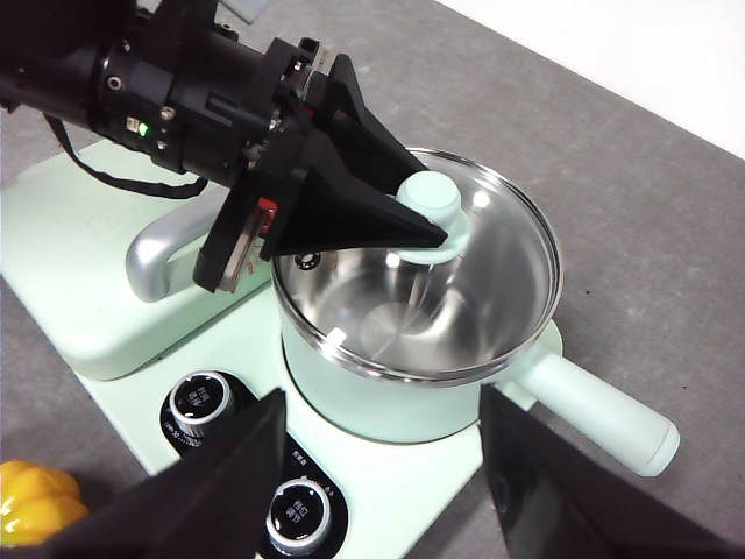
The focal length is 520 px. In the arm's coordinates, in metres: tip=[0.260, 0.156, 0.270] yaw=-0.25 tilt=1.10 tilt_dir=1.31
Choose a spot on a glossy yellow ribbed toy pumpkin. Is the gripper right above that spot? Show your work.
Glossy yellow ribbed toy pumpkin: at (40, 495)
Where the gripper would land: below the picture
Gap right in the picture ~ -0.177 m
Gap up in the picture ~ 0.039 m
Picture right, in the arm's axes = (cos(yaw), sin(yaw)) = (cos(-0.25), sin(-0.25)) = (0.969, -0.247)
Picture up, in the arm's axes = (-sin(yaw), cos(yaw)) = (0.247, 0.969)
Move = gap right * picture right + gap up * picture up = -0.177 * (0.969, -0.247) + 0.039 * (0.247, 0.969) = (-0.162, 0.082) m
Goal = tip + move = (0.260, 0.156) + (-0.162, 0.082) = (0.098, 0.238) m
Distance to move = sqrt((-0.162)**2 + 0.082**2) = 0.182 m
Lined up (within 0.02 m)? 0.182 >= 0.02, so no
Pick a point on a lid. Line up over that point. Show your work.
Lid: at (384, 315)
Where the gripper would land: below the picture
Gap right in the picture ~ 0.008 m
Gap up in the picture ~ 0.154 m
Picture right, in the arm's axes = (cos(yaw), sin(yaw)) = (cos(-0.25), sin(-0.25)) = (0.969, -0.247)
Picture up, in the arm's axes = (-sin(yaw), cos(yaw)) = (0.247, 0.969)
Move = gap right * picture right + gap up * picture up = 0.008 * (0.969, -0.247) + 0.154 * (0.247, 0.969) = (0.046, 0.147) m
Goal = tip + move = (0.260, 0.156) + (0.046, 0.147) = (0.306, 0.303) m
Distance to move = sqrt(0.046**2 + 0.147**2) = 0.154 m
Lined up before the move (within 0.02 m)? 0.154 >= 0.02, so no
